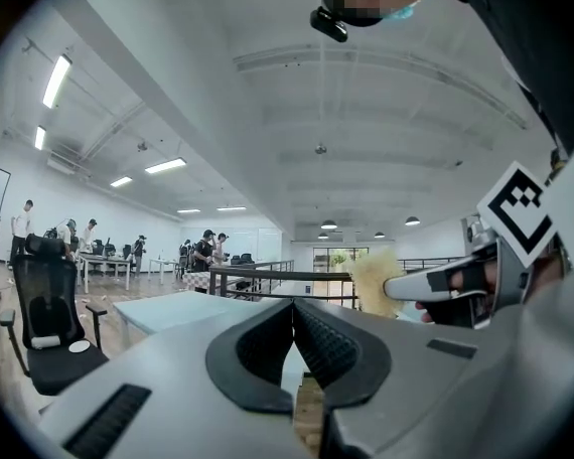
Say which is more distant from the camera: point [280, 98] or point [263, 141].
point [263, 141]
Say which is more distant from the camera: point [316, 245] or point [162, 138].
point [316, 245]
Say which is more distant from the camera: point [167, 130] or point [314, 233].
point [314, 233]
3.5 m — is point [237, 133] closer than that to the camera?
Yes
